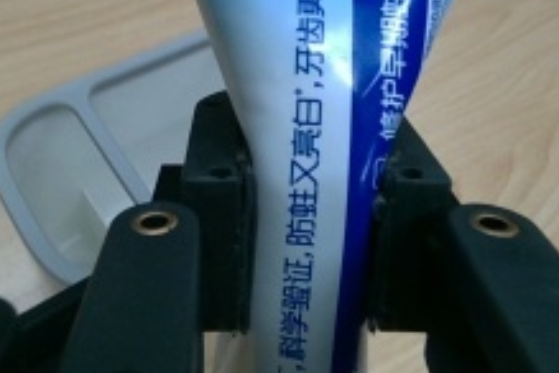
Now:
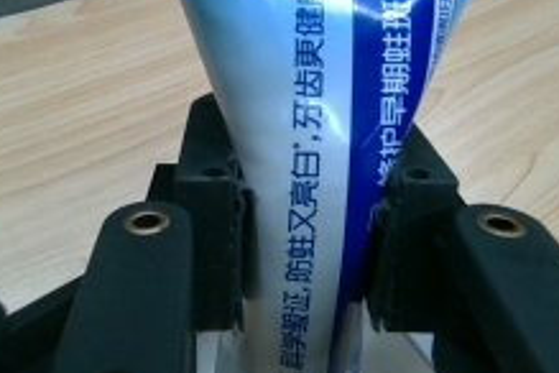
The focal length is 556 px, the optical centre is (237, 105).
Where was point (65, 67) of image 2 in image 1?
out of view
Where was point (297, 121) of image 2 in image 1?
moved
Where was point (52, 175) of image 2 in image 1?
[21, 43]
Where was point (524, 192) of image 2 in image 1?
hidden
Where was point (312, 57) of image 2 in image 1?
moved
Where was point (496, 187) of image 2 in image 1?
hidden
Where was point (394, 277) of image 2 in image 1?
on the gripper
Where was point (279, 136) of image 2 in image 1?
moved
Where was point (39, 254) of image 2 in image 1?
[10, 97]
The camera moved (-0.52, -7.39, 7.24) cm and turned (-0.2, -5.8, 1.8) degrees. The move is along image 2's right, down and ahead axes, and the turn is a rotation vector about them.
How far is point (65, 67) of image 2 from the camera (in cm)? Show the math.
Match in image 1: out of view, so can't triangulate
Estimated depth ~ 33.4 cm
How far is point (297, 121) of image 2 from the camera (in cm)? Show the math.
Match in image 1: it moved, so can't triangulate
Estimated depth ~ 7.6 cm
